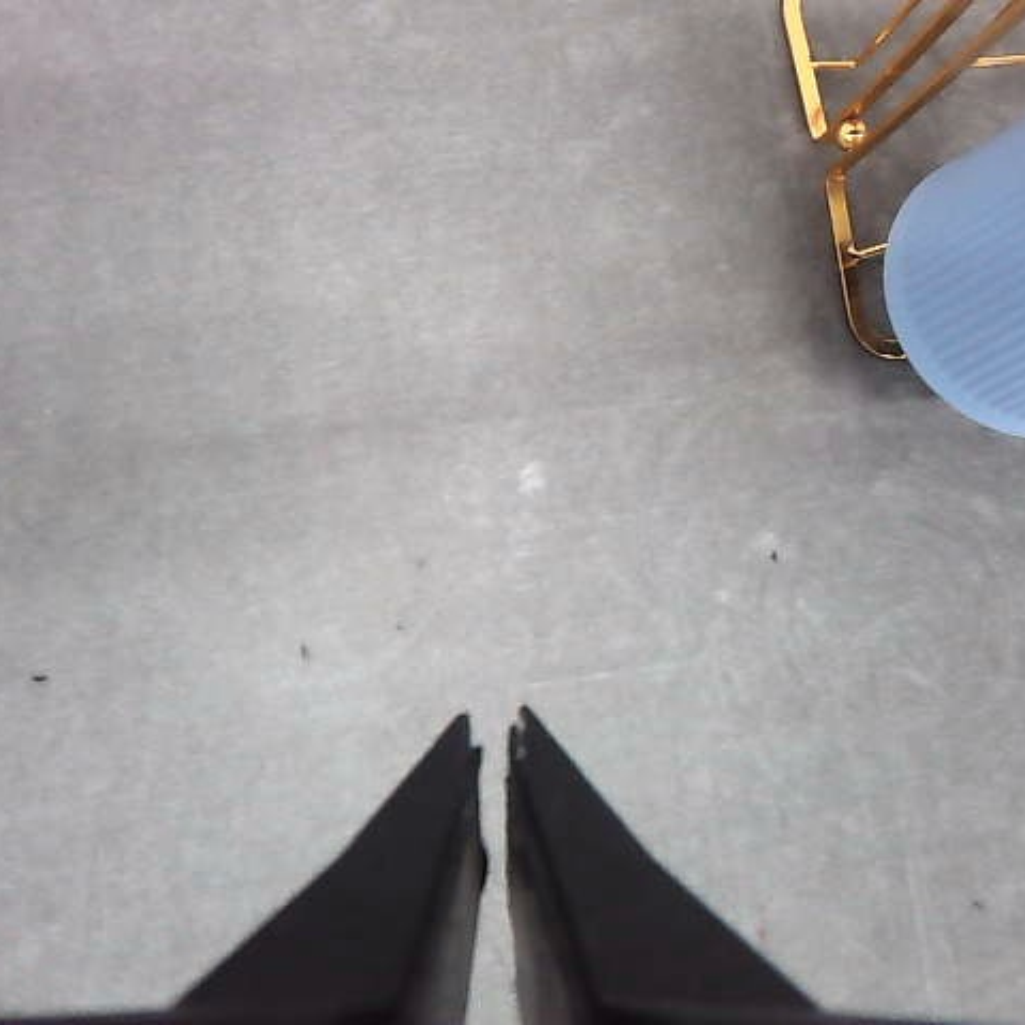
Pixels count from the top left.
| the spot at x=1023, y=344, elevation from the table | 7.2 cm |
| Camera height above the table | 29.1 cm |
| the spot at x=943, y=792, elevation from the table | 0.0 cm |
